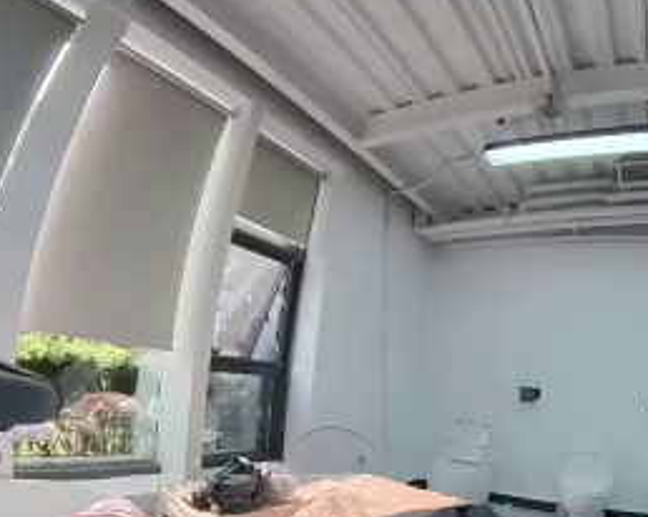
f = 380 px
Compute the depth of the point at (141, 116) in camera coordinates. approx. 2.06 m
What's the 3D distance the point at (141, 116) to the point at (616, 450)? approx. 3.93 m
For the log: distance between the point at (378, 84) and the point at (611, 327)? approx. 2.63 m
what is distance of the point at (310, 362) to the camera approx. 2.57 m
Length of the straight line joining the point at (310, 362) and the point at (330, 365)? approx. 0.17 m
